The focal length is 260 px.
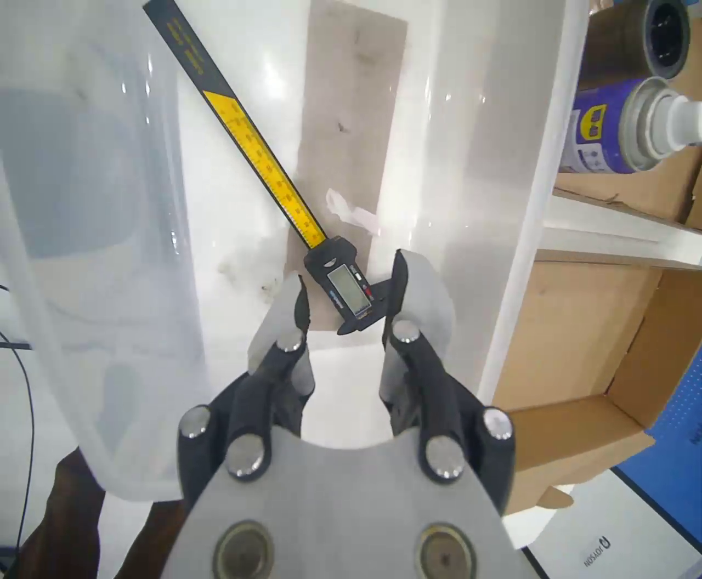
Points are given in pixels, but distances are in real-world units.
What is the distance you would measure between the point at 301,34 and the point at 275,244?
0.409 feet

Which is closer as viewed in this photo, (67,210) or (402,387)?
(402,387)

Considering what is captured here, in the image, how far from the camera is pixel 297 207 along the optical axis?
0.169 m

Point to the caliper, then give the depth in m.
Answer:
[256,152], 0.153 m

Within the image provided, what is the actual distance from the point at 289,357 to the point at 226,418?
0.023 metres

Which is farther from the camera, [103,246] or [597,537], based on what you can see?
[597,537]

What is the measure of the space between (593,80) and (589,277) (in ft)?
0.617

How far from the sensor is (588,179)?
0.217 meters

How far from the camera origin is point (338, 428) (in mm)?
261

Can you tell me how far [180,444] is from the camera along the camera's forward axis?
63 millimetres

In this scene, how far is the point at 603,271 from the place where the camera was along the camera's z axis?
26.2 cm

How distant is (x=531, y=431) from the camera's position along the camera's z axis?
28.8 cm

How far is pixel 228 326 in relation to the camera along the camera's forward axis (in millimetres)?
197

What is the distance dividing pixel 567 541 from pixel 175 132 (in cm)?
353.9

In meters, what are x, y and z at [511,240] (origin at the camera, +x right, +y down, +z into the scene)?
(0.076, -0.018, 0.122)

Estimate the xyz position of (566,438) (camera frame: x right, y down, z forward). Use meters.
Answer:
(0.248, 0.182, 0.283)

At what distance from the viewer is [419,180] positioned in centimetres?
18.8

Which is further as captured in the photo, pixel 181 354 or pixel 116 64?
pixel 181 354
